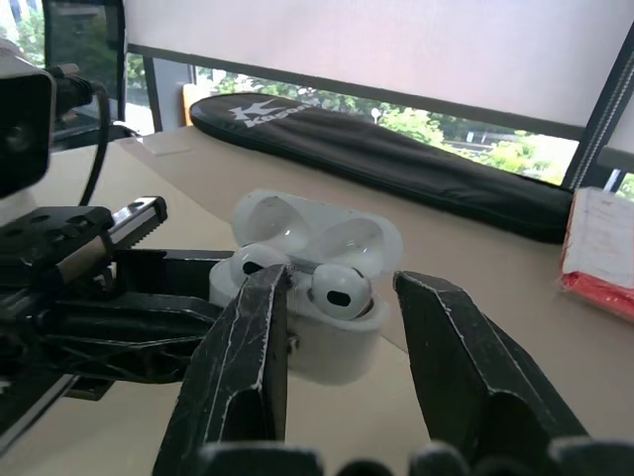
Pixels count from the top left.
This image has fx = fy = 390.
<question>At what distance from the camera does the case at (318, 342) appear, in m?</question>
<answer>0.122 meters</answer>
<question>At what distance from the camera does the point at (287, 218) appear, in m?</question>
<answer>0.113 meters</answer>
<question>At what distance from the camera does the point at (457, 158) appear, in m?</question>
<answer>0.527 meters</answer>
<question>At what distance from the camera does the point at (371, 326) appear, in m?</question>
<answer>0.119 meters</answer>
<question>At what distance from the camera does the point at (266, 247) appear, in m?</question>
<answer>0.111 meters</answer>
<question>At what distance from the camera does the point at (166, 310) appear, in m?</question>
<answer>0.108 meters</answer>
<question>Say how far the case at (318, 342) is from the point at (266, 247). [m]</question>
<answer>0.035 meters</answer>
